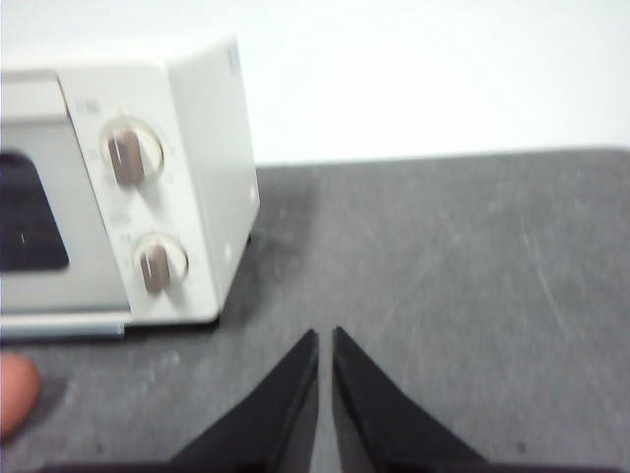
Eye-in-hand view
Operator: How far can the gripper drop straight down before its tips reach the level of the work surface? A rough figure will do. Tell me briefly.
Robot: The drop is 15 cm.
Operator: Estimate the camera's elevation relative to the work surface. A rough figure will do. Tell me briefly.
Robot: The camera is at 23 cm.
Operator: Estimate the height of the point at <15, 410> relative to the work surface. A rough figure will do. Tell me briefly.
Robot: It's 2 cm up.
